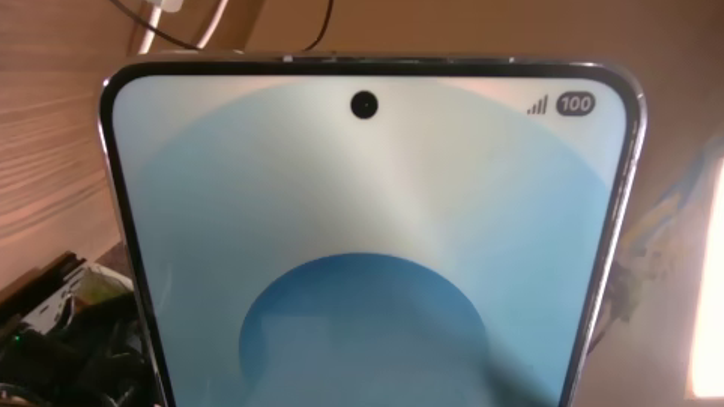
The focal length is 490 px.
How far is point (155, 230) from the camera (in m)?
0.070
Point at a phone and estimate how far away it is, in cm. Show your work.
Position in the image: (373, 201)
Edges: (137, 295), (600, 295)
Size in the image = 600 − 137 = 463 px
Physical size ≈ 7.0 cm
Depth = focal length × physical size / size in the image = 490 × 7.0 / 463 = 7.4 cm
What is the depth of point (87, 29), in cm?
38.6
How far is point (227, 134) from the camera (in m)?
0.064
